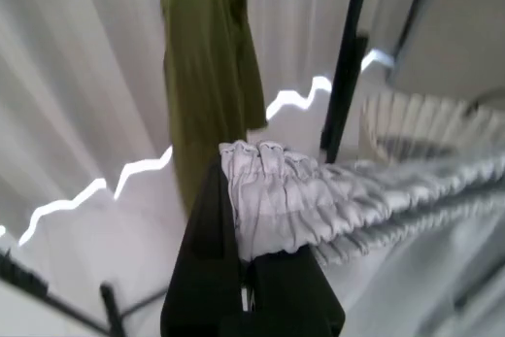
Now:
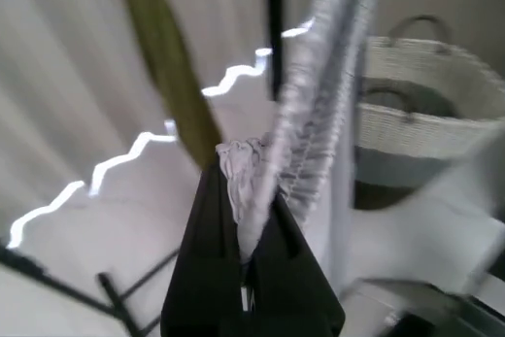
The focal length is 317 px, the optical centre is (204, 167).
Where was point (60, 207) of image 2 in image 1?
[79, 205]
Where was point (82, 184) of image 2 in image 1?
[105, 184]
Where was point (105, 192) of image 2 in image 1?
[124, 198]
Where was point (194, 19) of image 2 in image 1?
[252, 40]
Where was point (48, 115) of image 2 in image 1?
[85, 112]
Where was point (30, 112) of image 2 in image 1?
[69, 107]
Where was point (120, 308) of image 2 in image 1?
[118, 327]
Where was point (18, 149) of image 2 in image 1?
[50, 141]
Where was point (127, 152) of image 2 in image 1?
[158, 158]
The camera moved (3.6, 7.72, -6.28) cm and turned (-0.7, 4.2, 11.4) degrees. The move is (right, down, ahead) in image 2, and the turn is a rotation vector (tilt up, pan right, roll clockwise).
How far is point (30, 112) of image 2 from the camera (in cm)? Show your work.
Match in image 1: (69, 107)
Lens distortion: small
With the camera's turn undone = (69, 107) rotated by (0.7, -4.2, -11.4) degrees = (30, 132)
Parallax in y = 132 - 112 = 20 px
Pixels from centre = 132 - 167 = -35 px
Depth = (focal length * move down - pixels from centre * move ahead) / parallax = (317 * 7.72 - (-35) * (-6.28)) / 20 = (2447.24 - 219.8) / 20 = 2227.44 / 20 = 111.4 cm
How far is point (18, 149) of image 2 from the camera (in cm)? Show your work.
Match in image 1: (50, 141)
Lens distortion: small
With the camera's turn undone = (50, 141) rotated by (0.7, -4.2, -11.4) degrees = (18, 171)
Parallax in y = 171 - 149 = 22 px
Pixels from centre = 171 - 167 = 4 px
Depth = (focal length * move down - pixels from centre * move ahead) / parallax = (317 * 7.72 - 4 * (-6.28)) / 22 = (2447.24 - (-25.12)) / 22 = 2472.36 / 22 = 112.4 cm
